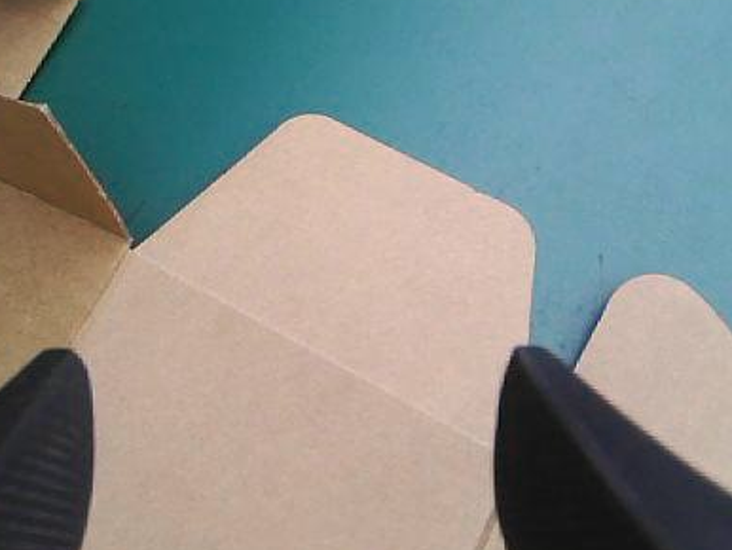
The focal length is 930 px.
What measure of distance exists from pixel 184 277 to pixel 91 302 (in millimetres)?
43

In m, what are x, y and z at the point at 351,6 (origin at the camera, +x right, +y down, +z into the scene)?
(-0.006, -0.133, 0.455)

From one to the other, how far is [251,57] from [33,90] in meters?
0.110

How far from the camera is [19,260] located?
420mm

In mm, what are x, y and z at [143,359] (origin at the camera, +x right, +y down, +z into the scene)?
(-97, 37, 409)

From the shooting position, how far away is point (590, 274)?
41.7 cm

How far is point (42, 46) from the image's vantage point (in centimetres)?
44.9

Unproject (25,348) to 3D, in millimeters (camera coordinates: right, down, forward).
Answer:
(-150, 33, 410)

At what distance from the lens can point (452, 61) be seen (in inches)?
17.54

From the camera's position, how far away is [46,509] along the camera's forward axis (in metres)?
0.103

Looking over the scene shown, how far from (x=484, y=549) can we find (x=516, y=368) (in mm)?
290

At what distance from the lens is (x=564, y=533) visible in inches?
4.04

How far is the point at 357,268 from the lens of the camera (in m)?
0.420

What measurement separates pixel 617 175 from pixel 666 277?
49 millimetres

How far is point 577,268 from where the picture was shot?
0.418m

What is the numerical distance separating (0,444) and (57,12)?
409mm

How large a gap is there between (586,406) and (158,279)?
334 mm

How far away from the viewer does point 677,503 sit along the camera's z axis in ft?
0.289
